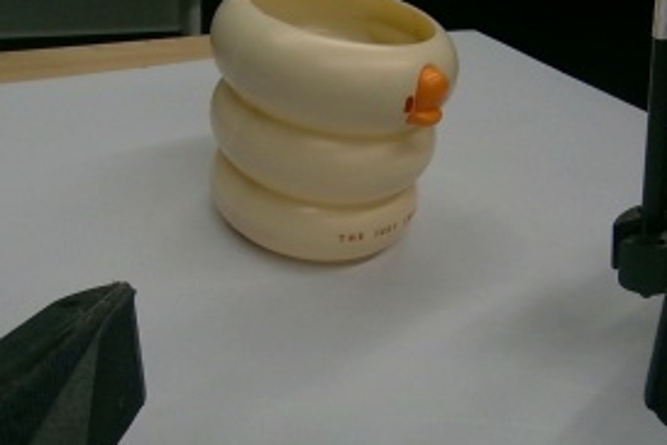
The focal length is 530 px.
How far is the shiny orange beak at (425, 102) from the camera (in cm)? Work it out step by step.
Physical size ~ 2.2 cm
Opposite edges: (418, 126), (436, 67)
Apparent size = sqrt((436 - 418)**2 + (126 - 67)**2) = 62 px
Distance = focal length * physical size / apparent size = 530 * 2.2 / 62 = 18.8 cm
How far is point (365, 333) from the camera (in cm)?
22.0
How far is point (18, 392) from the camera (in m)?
0.06
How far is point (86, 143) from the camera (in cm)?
28.9
